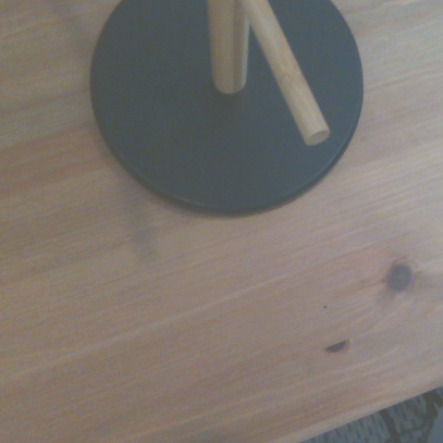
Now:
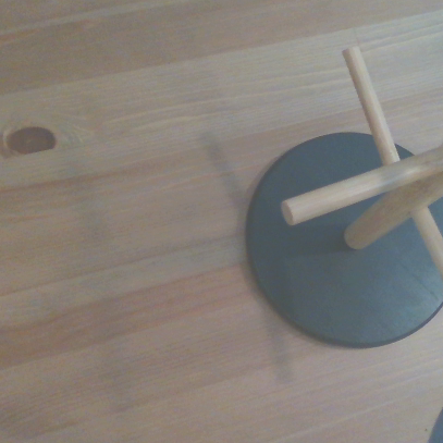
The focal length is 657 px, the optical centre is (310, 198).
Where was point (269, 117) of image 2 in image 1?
out of view
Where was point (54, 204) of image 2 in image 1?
out of view
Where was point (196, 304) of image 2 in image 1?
[35, 174]
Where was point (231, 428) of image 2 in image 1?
[83, 316]
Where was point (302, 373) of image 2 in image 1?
[170, 249]
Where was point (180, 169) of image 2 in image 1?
[10, 17]
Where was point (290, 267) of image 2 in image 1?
[144, 121]
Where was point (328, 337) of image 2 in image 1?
[195, 202]
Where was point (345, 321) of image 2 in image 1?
[216, 181]
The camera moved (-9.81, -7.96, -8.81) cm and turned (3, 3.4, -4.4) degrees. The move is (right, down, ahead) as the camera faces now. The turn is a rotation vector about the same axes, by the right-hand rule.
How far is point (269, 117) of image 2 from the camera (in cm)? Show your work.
Match in image 1: out of view, so can't triangulate
Depth ≈ 49.3 cm
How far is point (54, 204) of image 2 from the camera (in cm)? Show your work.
Match in image 1: out of view, so can't triangulate
Depth ≈ 45.5 cm
